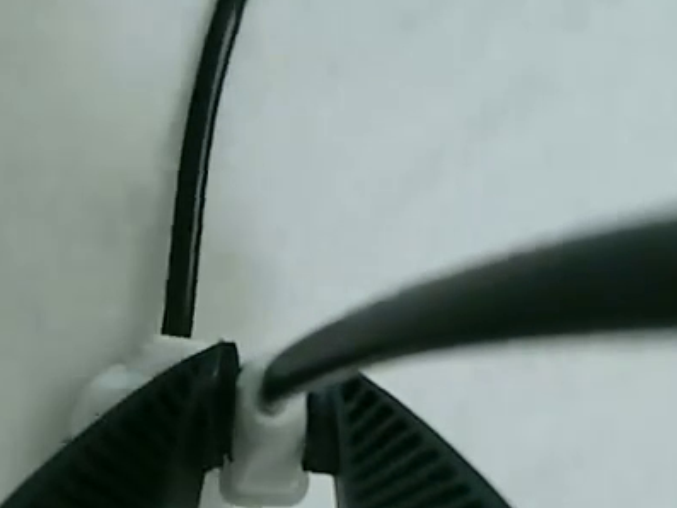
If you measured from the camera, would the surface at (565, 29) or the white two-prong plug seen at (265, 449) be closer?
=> white two-prong plug seen at (265, 449)
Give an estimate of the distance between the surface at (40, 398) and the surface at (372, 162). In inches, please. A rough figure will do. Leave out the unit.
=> 3
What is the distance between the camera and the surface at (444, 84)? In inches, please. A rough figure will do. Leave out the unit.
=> 6
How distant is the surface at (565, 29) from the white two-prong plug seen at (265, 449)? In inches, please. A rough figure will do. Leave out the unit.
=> 4
